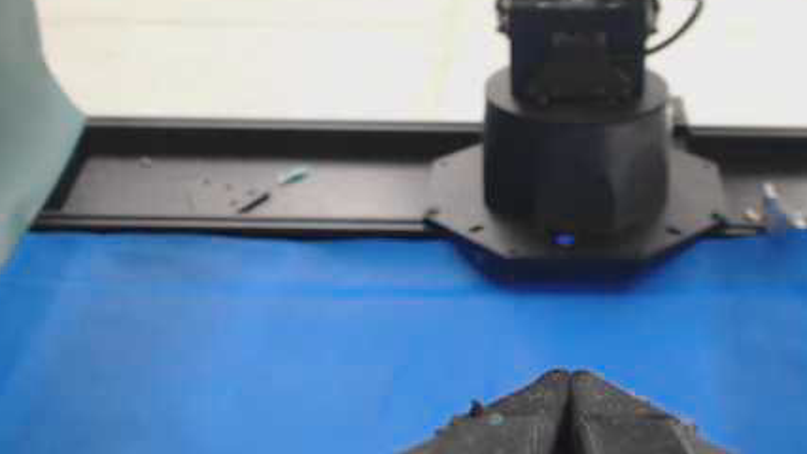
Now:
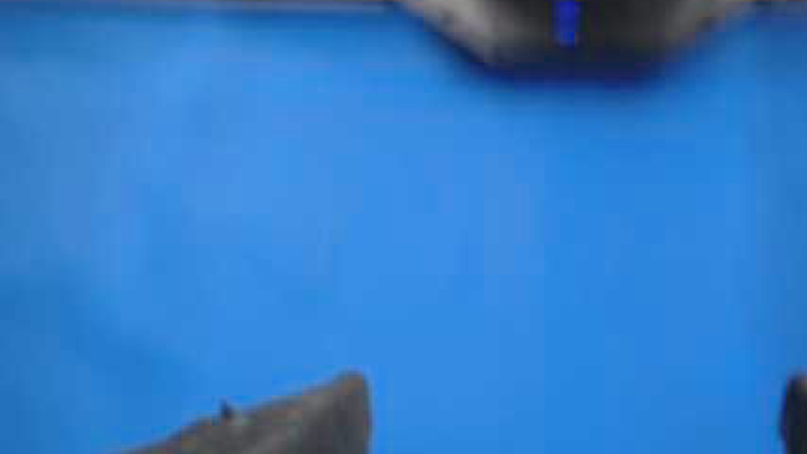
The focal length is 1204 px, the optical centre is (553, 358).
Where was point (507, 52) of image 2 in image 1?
[519, 264]
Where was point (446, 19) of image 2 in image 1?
[472, 245]
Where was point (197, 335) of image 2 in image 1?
[272, 441]
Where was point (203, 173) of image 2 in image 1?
[279, 342]
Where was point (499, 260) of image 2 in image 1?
hidden
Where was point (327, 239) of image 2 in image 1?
[377, 382]
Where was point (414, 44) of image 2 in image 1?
[447, 263]
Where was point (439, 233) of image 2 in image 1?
[465, 378]
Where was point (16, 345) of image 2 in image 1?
[127, 447]
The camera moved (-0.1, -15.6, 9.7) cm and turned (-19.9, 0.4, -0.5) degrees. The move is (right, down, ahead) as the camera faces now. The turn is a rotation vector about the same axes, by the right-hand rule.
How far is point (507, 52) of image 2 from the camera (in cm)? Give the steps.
Match in image 1: (519, 264)
Lens distortion: small
With the camera's turn undone = (519, 264) rotated by (19.9, -0.4, 0.5) degrees = (510, -188)
Shift in y = -188 - 52 = -240 px
Pixels from centre = -188 - 358 = -546 px
Depth = (focal length · move down - pixels from centre · move ahead) / shift = (1204 · (-15.6) - (-546) · 9.7) / (-240) = (-18782.4 - (-5296.2)) / (-240) = -13486.2 / (-240) = 56.2 cm
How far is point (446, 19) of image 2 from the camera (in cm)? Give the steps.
Match in image 1: (472, 245)
Lens distortion: small
With the camera's turn undone = (472, 245) rotated by (19.9, -0.4, 0.5) degrees = (458, -211)
Shift in y = -211 - 19 = -230 px
Pixels from centre = -211 - 358 = -569 px
Depth = (focal length · move down - pixels from centre · move ahead) / shift = (1204 · (-15.6) - (-569) · 9.7) / (-230) = (-18782.4 - (-5519.3)) / (-230) = -13263.1 / (-230) = 57.7 cm
